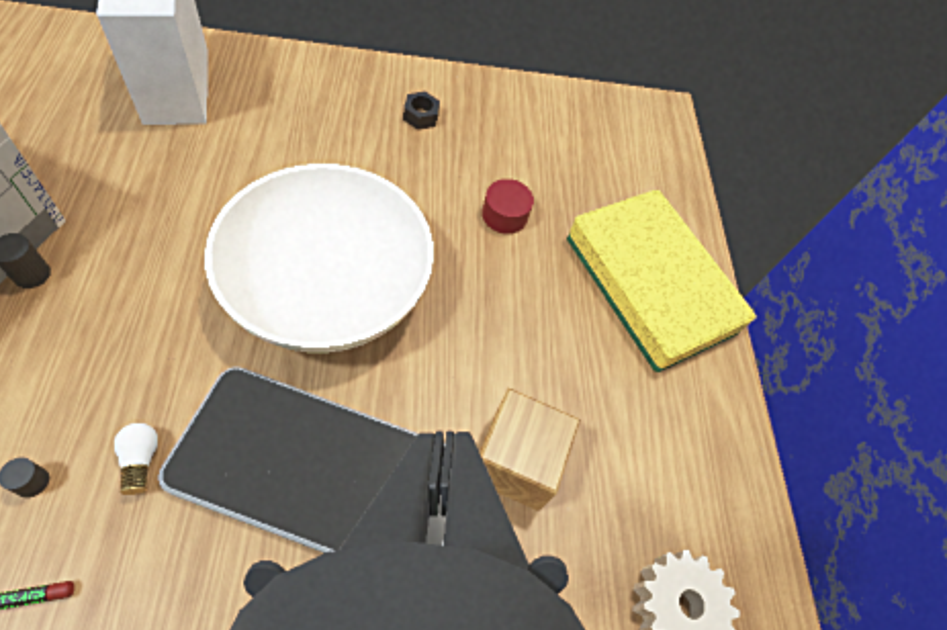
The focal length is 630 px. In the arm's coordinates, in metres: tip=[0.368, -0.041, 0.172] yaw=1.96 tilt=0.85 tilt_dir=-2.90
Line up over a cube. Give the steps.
Cube: at (528, 448)
Spot straight below the gripper: (405, 565)
Error right in the image ≈ 0.058 m
Error up in the image ≈ 0.049 m
Image right, in the arm's axes = (cos(yaw), sin(yaw)) = (cos(1.96), sin(1.96)) = (-0.379, 0.925)
Image up, in the arm's axes = (-sin(yaw), cos(yaw)) = (-0.925, -0.379)
Move = error right × image right + error up × image up = 0.058 × (-0.379, 0.925) + 0.049 × (-0.925, -0.379) = (-0.067, 0.035) m
Target = tip + move = (0.368, -0.041) + (-0.067, 0.035) = (0.301, -0.006) m
Length of the move = √((-0.067)² + 0.035²) = 0.076 m
Lined up already (within 0.02 m)? 0.076 ≥ 0.02, so no
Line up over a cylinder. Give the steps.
Cylinder: at (508, 205)
Spot straight below the gripper: (405, 565)
Error right in the image ≈ 0.057 m
Error up in the image ≈ 0.224 m
Image right, in the arm's axes = (cos(yaw), sin(yaw)) = (cos(1.96), sin(1.96)) = (-0.379, 0.925)
Image up, in the arm's axes = (-sin(yaw), cos(yaw)) = (-0.925, -0.379)
Move = error right × image right + error up × image up = 0.057 × (-0.379, 0.925) + 0.224 × (-0.925, -0.379) = (-0.229, -0.032) m
Target = tip + move = (0.368, -0.041) + (-0.229, -0.032) = (0.139, -0.073) m
Length of the move = √((-0.229)² + (-0.032)²) = 0.231 m
Lined up already (within 0.02 m)? 0.231 ≥ 0.02, so no
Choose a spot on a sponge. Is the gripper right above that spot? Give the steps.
Sponge: at (659, 279)
Spot straight below the gripper: (405, 565)
Error right in the image ≈ 0.155 m
Error up in the image ≈ 0.169 m
Image right, in the arm's axes = (cos(yaw), sin(yaw)) = (cos(1.96), sin(1.96)) = (-0.379, 0.925)
Image up, in the arm's axes = (-sin(yaw), cos(yaw)) = (-0.925, -0.379)
Move = error right × image right + error up × image up = 0.155 × (-0.379, 0.925) + 0.169 × (-0.925, -0.379) = (-0.215, 0.079) m
Target = tip + move = (0.368, -0.041) + (-0.215, 0.079) = (0.153, 0.038) m
Length of the move = √((-0.215)² + 0.079²) = 0.229 m
Lined up (within 0.02 m)? 0.229 ≥ 0.02, so no
